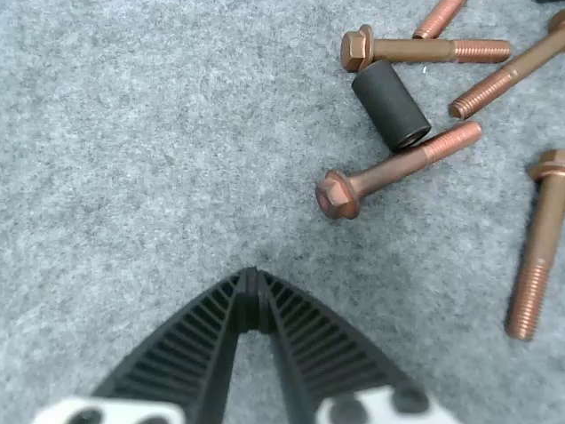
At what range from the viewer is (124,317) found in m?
0.148

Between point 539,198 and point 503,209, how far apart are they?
0.013m

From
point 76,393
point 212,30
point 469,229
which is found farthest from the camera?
point 212,30

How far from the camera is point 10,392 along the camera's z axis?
0.459ft

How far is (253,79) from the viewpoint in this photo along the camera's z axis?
178mm

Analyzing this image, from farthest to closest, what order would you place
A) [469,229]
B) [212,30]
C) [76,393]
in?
1. [212,30]
2. [469,229]
3. [76,393]

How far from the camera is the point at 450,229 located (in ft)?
0.530

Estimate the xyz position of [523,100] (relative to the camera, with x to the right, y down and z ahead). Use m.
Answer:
(0.107, -0.050, 0.178)

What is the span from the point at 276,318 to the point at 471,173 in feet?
0.372

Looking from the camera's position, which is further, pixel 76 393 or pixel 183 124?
pixel 183 124

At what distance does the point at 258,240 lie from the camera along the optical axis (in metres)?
0.158

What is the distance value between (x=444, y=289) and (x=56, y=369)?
0.477ft

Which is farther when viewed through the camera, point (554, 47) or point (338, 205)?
point (554, 47)

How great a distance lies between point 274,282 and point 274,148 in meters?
0.068

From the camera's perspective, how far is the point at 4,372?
0.465ft

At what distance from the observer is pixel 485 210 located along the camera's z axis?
16.4cm

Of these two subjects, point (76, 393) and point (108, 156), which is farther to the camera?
point (108, 156)

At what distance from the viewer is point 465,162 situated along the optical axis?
0.170 metres

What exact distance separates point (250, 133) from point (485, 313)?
117 mm

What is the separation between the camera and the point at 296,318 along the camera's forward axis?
10.6 cm

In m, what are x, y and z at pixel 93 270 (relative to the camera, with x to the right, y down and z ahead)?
(-0.072, 0.022, 0.153)

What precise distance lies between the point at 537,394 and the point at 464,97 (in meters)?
0.118

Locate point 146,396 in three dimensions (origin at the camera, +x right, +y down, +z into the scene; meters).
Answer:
(-0.026, 0.036, 0.078)
